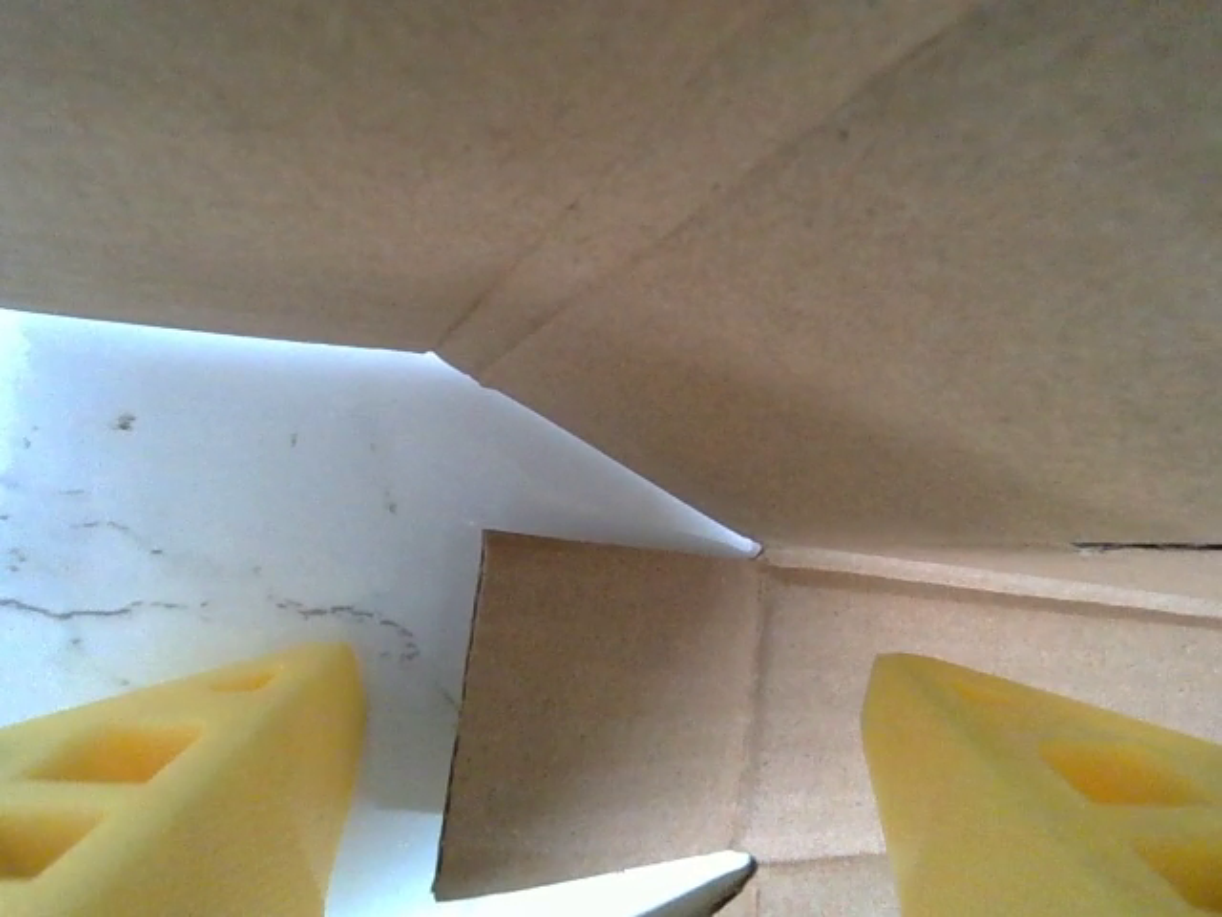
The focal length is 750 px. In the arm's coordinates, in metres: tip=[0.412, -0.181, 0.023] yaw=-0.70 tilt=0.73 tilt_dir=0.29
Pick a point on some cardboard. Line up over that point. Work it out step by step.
Cardboard: pixel (663, 702)
Spot straight below the gripper: (583, 672)
Offset right in the picture ≈ 0.013 m
Offset up in the picture ≈ -0.005 m
Picture right, in the arm's axes = (cos(yaw), sin(yaw)) = (cos(-0.70), sin(-0.70)) = (0.765, -0.644)
Picture up, in the arm's axes = (-sin(yaw), cos(yaw)) = (0.644, 0.765)
Move = offset right × picture right + offset up × picture up = 0.013 × (0.765, -0.644) + (-0.005) × (0.644, 0.765) = (0.007, -0.012) m
Target = tip + move = (0.412, -0.181) + (0.007, -0.012) = (0.419, -0.193) m
Length of the move = √(0.007² + (-0.012)²) = 0.014 m
Already lined up (within 0.02 m)? 0.014 < 0.02, so yes
